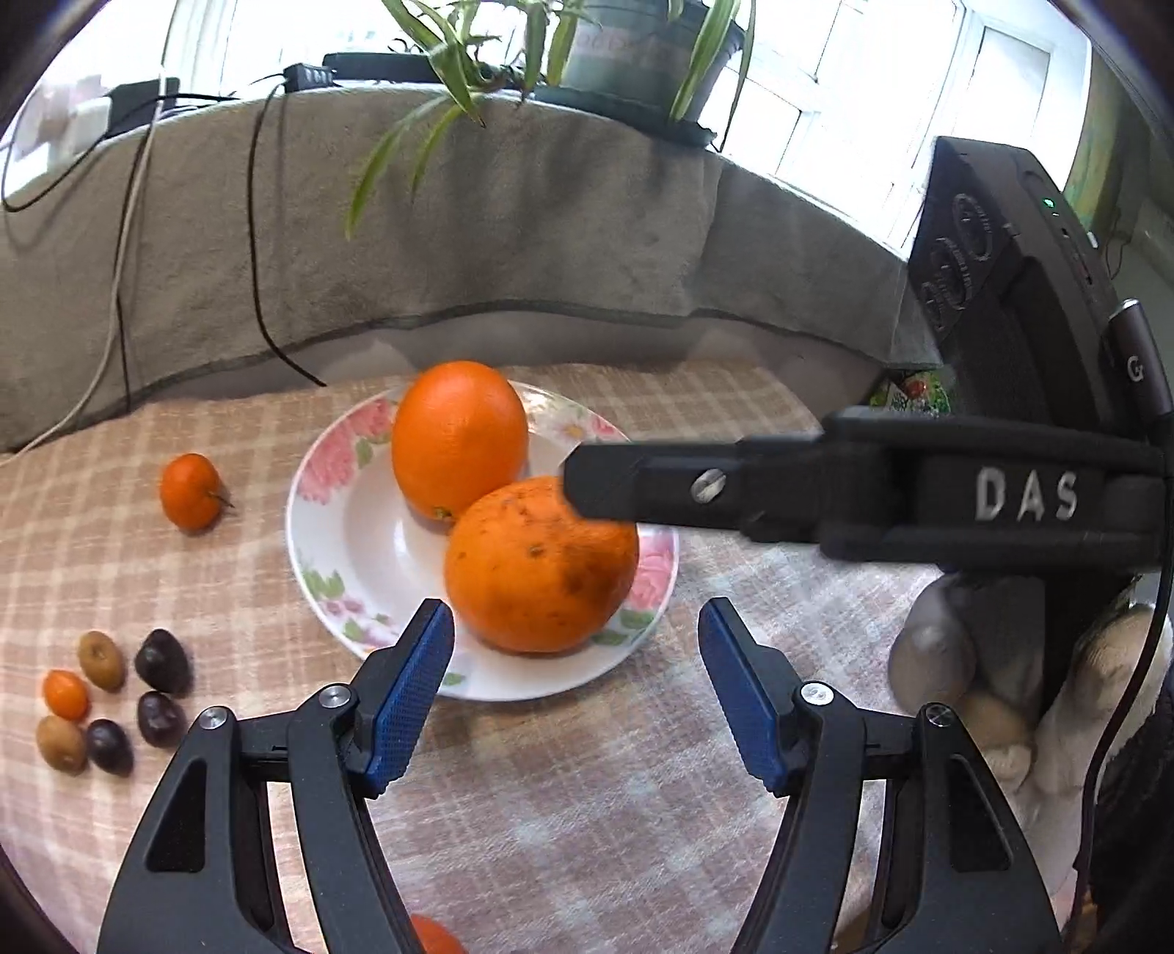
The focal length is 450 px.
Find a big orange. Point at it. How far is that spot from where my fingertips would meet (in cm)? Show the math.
Where the fingertips would meet: at (578, 604), depth: about 13.1 cm
Big orange: at (458, 432), depth: about 18.2 cm
Forward = object depth - fingertip depth = 18.2 - 13.1 = 5.1 cm
Right of the fingertips: about -5.0 cm
Down from the fingertips: about -5.8 cm
Distance = sqrt(forward^2 + right^2 + down^2) = sqrt(5.1^2 + (-5.0)^2 + (-5.8)^2) = 9.2 cm
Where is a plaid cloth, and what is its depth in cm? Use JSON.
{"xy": [601, 816], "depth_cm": 14.1}
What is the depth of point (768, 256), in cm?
35.4
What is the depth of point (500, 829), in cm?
12.9
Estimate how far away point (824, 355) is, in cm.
52.6
